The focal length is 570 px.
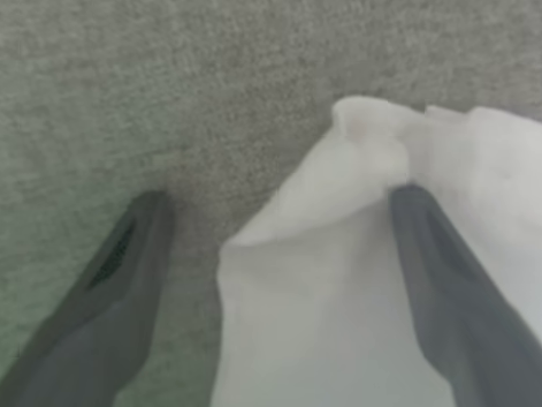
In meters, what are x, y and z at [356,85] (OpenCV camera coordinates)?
(0.014, -0.019, 0.091)

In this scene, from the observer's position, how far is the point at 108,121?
8.9 cm

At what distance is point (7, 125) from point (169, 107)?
0.96 inches

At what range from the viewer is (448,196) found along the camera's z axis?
0.095m

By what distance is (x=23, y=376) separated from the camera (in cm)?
6.8

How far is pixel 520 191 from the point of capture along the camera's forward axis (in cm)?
9.5

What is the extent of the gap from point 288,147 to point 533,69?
0.044 m

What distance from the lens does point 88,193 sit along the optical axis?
0.295 ft

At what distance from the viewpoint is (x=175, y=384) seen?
0.096 meters

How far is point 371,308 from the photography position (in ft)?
0.312

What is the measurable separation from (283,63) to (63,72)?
1.32 inches

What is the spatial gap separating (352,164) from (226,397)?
44 millimetres

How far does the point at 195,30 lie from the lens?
8.8cm

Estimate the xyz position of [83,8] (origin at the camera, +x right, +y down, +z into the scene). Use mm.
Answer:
(-29, -30, 86)

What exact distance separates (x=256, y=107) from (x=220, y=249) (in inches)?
0.93

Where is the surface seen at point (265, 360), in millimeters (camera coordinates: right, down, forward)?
(-1, 26, 95)

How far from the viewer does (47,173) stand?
8.9 centimetres

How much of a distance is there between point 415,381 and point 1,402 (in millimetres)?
63
